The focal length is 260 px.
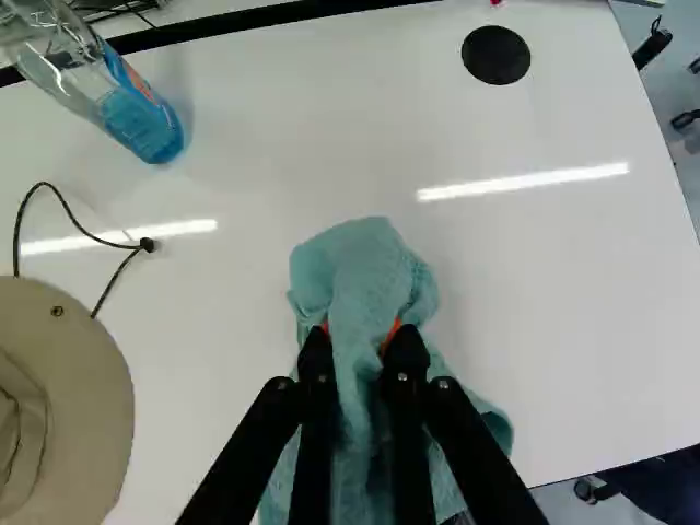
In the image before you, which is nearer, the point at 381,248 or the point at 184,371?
the point at 381,248

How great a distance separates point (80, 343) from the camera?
28.4 cm

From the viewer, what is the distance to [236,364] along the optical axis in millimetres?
285

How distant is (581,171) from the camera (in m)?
0.31

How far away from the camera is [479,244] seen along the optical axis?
0.30 meters

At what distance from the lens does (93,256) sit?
0.30 metres

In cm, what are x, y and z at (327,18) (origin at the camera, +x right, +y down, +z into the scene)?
(-4.1, -34.0, 34.2)

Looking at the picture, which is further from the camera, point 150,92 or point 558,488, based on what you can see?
point 558,488

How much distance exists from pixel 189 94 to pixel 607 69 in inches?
21.53

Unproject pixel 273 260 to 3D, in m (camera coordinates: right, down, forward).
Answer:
(-0.097, -0.014, 0.300)

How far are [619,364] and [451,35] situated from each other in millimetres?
450

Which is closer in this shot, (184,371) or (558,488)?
(184,371)

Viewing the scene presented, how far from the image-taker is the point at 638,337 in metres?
0.28

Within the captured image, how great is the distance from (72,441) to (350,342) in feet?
1.15

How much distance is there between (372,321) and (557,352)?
0.902ft

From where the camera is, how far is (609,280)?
29.4 cm

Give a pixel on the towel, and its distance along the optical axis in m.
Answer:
(368, 273), 0.133 m

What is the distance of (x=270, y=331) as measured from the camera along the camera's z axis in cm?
29.0
